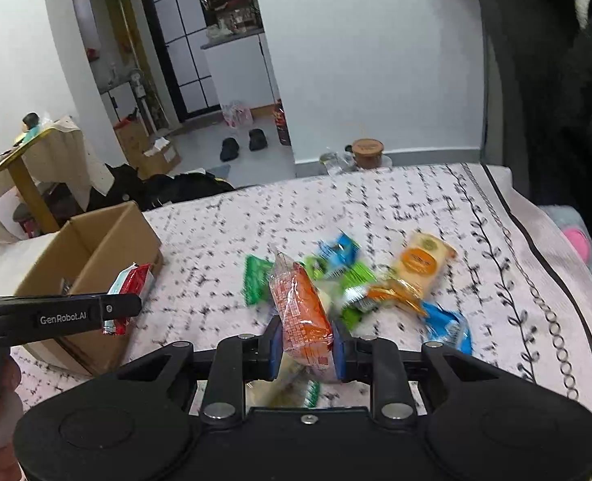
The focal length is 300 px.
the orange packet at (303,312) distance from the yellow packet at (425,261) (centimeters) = 14.9
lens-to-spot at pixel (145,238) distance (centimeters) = 35.9
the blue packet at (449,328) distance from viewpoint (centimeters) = 19.5
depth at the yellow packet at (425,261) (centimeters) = 24.0
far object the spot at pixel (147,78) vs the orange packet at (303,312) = spot at pixel (147,78)
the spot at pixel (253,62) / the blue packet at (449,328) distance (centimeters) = 255.6
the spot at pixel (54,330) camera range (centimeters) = 11.7
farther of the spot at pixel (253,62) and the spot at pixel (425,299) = spot at pixel (253,62)
